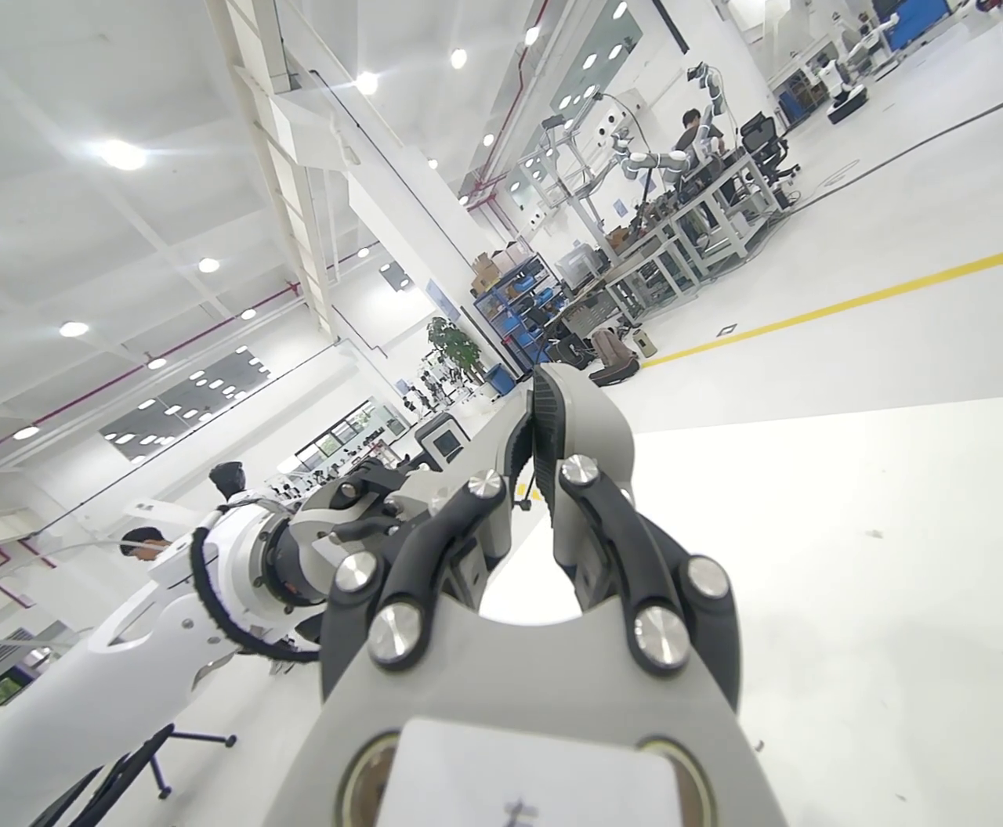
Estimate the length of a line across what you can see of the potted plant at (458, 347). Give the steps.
Real size ~ 114.1 cm
Opposite edges: (429, 323), (483, 369)
Size in pixels = sqrt((483 - 429)**2 + (369 - 323)**2) = 71 px
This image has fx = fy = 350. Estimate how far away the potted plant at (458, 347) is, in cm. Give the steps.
Distance from the camera = focal length * real size / size in pixels = 350 * 114.1 / 71 = 562.5 cm
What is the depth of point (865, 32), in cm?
511.0
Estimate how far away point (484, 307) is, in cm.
496.7
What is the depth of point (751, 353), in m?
2.080
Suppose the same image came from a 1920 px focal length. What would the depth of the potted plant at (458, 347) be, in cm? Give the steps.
Distance from the camera = focal length * real size / size in pixels = 1920 * 114.1 / 71 = 3085.5 cm
